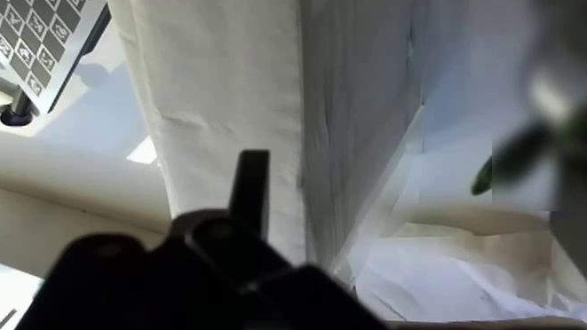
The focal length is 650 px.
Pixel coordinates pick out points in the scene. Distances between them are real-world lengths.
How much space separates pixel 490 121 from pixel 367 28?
16.0cm

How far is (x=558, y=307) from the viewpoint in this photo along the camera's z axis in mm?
488

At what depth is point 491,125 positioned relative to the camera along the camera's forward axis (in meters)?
0.461

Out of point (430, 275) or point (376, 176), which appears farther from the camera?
point (430, 275)

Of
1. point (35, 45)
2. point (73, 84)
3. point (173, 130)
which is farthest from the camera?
point (73, 84)

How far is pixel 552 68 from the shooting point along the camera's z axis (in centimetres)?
20.8

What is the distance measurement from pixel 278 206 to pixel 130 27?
4.40 inches

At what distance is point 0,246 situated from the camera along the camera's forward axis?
814 mm

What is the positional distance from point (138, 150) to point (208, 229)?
59.3 cm

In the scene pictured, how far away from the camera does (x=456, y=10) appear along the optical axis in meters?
0.415

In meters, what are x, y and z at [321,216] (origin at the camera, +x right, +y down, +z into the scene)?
(0.015, 0.027, 0.352)

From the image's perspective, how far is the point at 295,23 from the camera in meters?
0.253

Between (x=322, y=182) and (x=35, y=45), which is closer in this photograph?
(x=322, y=182)

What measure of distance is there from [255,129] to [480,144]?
9.26 inches

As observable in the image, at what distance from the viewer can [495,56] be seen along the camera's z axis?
16.69 inches

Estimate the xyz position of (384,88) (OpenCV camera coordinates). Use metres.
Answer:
(0.056, -0.048, 0.402)

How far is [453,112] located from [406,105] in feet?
0.131

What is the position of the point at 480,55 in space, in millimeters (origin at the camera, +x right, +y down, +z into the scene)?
(124, -73, 429)

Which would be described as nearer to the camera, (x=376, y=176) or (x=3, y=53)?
(x=376, y=176)

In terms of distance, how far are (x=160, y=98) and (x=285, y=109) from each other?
0.208 feet

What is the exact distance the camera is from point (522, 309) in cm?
50.8

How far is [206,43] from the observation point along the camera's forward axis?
27.3 centimetres

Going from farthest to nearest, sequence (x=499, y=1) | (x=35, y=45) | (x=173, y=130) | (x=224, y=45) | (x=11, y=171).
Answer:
(x=11, y=171)
(x=35, y=45)
(x=499, y=1)
(x=173, y=130)
(x=224, y=45)
